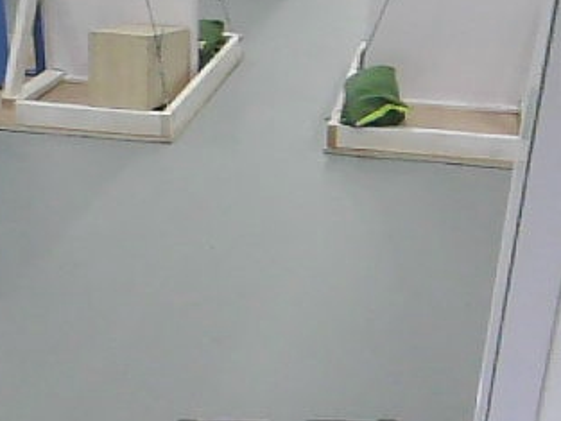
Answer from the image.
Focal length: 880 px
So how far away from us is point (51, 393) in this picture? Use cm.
164 cm.
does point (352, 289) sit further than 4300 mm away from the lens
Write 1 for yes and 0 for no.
0
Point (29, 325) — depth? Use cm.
186 cm.
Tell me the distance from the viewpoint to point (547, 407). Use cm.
59 cm.
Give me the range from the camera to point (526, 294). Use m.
0.56 m.
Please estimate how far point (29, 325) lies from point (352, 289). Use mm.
711 mm.
